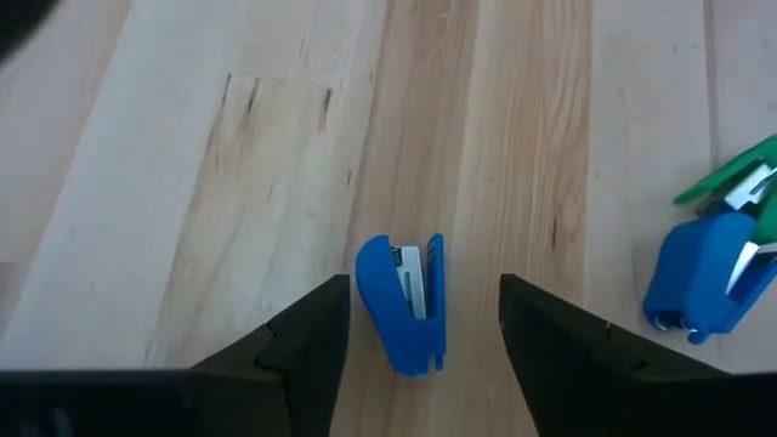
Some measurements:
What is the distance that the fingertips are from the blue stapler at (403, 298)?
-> 0.7cm
